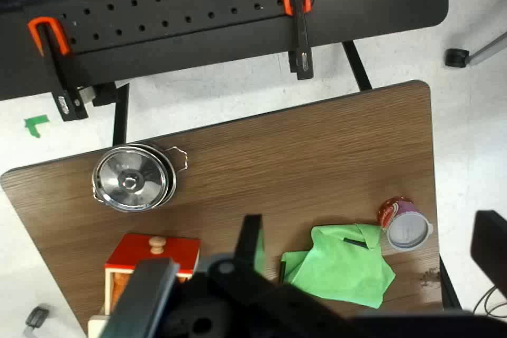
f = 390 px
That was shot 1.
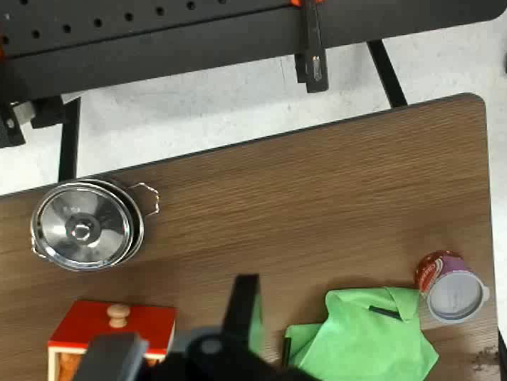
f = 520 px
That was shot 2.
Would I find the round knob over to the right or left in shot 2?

Left.

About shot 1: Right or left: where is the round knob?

Left.

